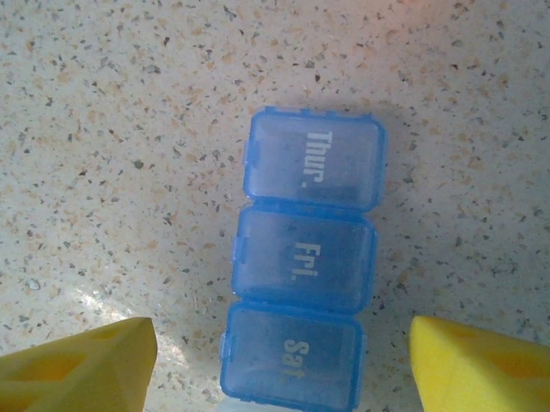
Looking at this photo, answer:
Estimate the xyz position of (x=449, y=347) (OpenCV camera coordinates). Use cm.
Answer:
(3.8, 3.0, 7.3)

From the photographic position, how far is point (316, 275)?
9.7 centimetres

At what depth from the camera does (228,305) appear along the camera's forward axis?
12.0cm

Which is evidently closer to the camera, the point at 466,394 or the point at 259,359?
the point at 466,394

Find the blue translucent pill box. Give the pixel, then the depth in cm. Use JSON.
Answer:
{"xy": [302, 262], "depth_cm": 9.8}

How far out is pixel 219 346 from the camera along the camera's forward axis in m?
0.119

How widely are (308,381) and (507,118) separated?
10.7cm

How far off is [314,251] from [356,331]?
1.01 inches

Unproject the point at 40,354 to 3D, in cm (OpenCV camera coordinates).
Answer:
(-5.0, 3.1, 7.0)

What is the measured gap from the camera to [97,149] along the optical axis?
0.129m

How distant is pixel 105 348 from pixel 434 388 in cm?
7.7

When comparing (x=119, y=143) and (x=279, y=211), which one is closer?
(x=279, y=211)

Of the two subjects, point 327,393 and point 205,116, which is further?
point 205,116

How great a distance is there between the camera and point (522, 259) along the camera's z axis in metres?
0.109

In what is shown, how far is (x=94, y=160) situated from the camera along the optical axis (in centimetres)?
12.9

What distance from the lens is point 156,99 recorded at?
12.7 cm

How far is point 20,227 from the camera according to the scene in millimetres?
131

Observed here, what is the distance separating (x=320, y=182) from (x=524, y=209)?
0.232 feet
